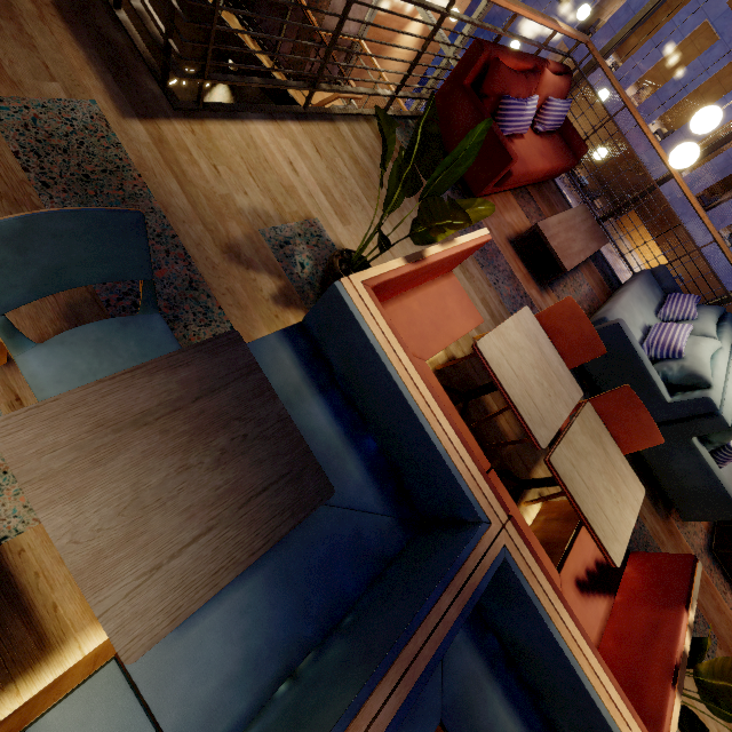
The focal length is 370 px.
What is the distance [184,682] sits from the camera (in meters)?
1.10

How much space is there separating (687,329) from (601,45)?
21.7 m

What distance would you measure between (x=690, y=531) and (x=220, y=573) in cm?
496

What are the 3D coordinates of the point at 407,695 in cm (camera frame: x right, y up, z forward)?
(12, -96, 107)

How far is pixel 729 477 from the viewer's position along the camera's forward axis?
147 inches

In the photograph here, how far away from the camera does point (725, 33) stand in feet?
48.5

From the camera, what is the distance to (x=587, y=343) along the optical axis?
96.9 inches

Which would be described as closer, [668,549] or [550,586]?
[550,586]

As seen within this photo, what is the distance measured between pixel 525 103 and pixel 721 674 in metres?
4.48

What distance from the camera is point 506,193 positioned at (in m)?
4.43

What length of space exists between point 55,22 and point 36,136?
0.89 metres

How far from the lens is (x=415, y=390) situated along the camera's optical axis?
150cm

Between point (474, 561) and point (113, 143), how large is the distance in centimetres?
277

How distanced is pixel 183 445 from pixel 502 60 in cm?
439

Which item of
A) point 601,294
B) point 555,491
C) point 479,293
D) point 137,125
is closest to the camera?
point 137,125

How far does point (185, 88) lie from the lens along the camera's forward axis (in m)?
6.64

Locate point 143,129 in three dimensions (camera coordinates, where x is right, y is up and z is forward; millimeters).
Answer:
(-1325, 1407, 2180)

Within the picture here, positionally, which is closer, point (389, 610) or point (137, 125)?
point (389, 610)

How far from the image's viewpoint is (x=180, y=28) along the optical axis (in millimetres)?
5723

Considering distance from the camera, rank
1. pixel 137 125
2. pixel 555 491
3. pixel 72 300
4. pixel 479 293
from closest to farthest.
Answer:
pixel 72 300 → pixel 137 125 → pixel 555 491 → pixel 479 293

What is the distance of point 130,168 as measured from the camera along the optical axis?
6.73 ft

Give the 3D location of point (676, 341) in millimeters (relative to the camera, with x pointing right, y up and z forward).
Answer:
(2973, 235, 3504)

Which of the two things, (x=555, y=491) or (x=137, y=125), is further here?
(x=555, y=491)
